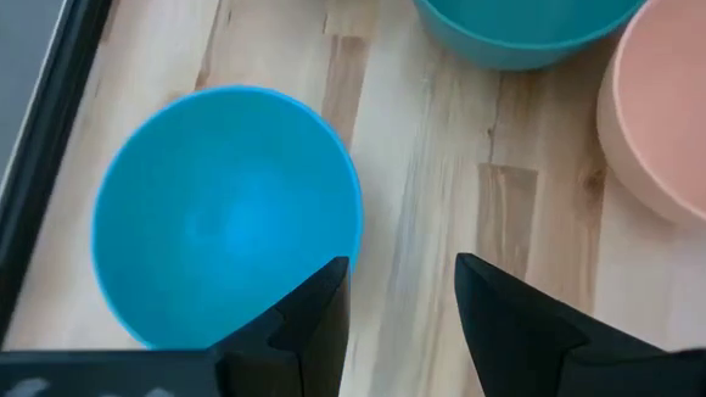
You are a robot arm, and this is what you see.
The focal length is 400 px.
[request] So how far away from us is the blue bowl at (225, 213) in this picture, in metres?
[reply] Around 0.276 metres.
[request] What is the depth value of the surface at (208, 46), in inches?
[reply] It's roughly 12.5 inches from the lens.
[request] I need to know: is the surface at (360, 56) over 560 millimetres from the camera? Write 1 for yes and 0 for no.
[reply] 0
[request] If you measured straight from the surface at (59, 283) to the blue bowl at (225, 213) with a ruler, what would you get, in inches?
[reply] 5.6 inches or so.
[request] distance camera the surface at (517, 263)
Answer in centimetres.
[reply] Around 25.5 centimetres.
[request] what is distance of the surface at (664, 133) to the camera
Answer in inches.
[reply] That's 10.1 inches.
